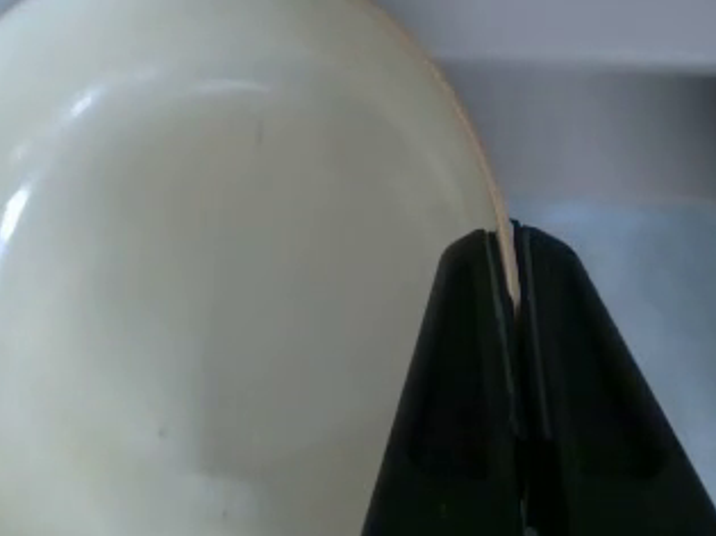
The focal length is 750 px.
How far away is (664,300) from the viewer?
2.585 ft

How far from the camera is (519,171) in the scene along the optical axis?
775mm

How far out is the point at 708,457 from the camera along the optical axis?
73.5 cm

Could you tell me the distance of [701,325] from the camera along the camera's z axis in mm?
769

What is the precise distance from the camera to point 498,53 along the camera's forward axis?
0.483 m

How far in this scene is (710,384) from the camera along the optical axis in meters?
0.752

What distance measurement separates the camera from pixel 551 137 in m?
0.766

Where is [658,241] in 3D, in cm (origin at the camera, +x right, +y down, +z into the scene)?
(34.0, -3.0, 80.6)

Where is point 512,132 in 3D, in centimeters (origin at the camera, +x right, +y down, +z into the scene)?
(16.6, -14.4, 77.9)

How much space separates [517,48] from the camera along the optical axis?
1.577ft

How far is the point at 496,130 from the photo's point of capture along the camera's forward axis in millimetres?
779

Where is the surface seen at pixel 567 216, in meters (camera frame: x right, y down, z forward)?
(0.245, -0.060, 0.845)
